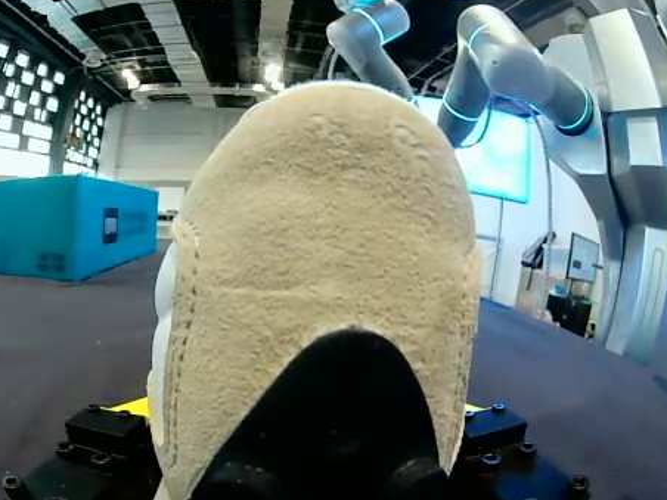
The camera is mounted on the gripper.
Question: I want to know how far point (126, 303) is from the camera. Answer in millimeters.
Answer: 260 mm.

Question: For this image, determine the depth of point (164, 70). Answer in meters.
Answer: 5.037 m.

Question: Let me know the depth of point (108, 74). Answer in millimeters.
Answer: 4403 mm.

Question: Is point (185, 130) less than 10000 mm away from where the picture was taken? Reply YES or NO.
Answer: YES.

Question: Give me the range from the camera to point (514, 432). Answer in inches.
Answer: 2.5 in.

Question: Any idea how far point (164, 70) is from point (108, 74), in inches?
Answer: 48.7 in.

